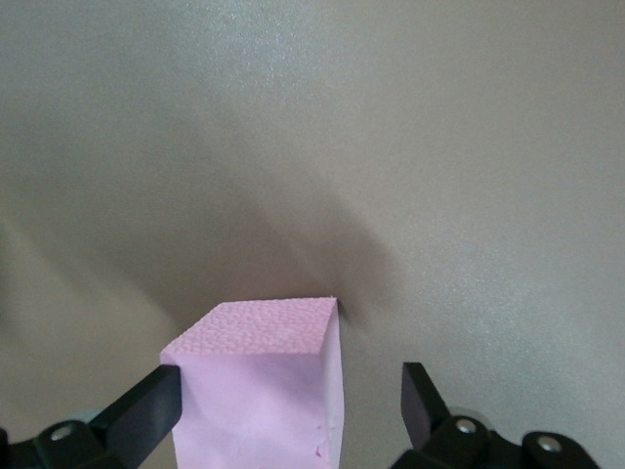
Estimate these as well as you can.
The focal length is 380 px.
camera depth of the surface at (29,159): 7.4 inches
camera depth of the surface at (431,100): 6.8 inches
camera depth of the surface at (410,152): 7.0 inches
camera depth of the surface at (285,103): 7.0 inches
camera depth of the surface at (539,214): 7.0 inches
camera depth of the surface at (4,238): 7.7 inches
